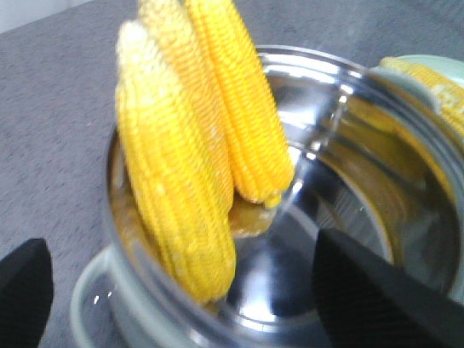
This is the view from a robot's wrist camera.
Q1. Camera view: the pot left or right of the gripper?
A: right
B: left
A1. A: right

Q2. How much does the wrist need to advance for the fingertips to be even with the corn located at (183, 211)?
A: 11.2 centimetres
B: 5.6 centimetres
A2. A: 11.2 centimetres

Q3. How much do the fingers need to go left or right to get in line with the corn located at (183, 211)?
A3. 0.3 centimetres right

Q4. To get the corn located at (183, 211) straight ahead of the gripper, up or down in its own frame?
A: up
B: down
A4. B: down

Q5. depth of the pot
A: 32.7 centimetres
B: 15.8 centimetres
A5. A: 32.7 centimetres

